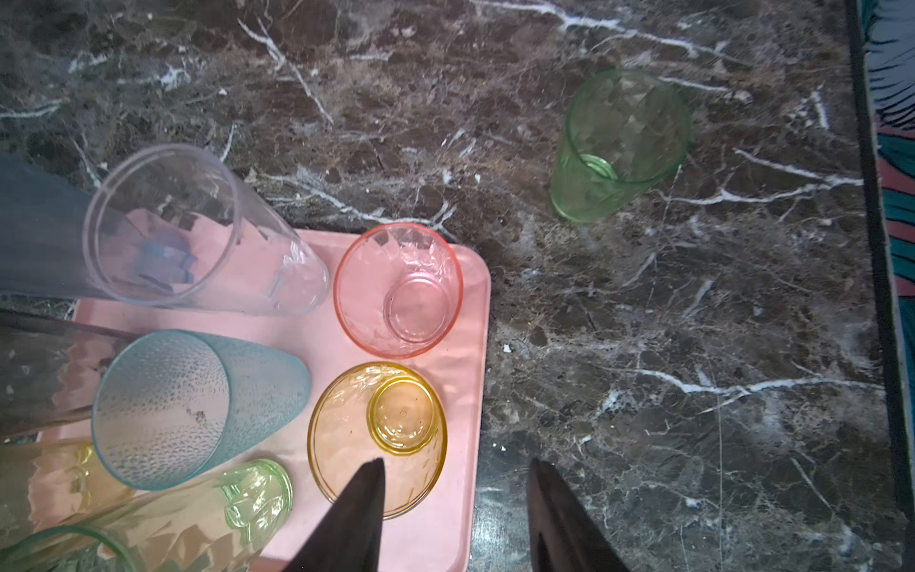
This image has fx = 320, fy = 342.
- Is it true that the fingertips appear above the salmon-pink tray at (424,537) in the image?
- Yes.
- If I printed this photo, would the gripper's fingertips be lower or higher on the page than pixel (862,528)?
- The gripper's fingertips are higher in the photo.
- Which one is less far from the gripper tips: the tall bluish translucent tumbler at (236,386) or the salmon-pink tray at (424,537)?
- The tall bluish translucent tumbler, it's closer.
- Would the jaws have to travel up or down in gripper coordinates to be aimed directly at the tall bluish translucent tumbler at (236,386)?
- Move down.
